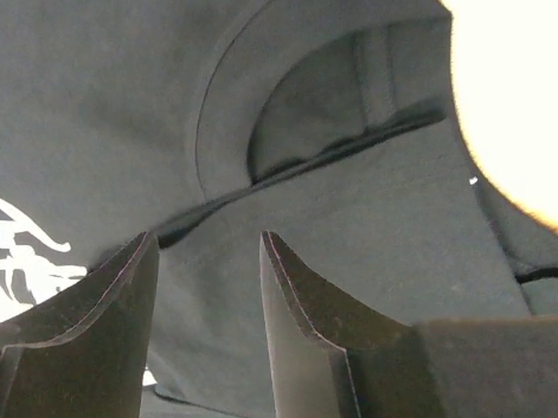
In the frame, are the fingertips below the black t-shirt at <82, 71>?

yes

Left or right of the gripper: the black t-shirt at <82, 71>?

left

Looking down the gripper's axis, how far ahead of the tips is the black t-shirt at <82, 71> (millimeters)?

74

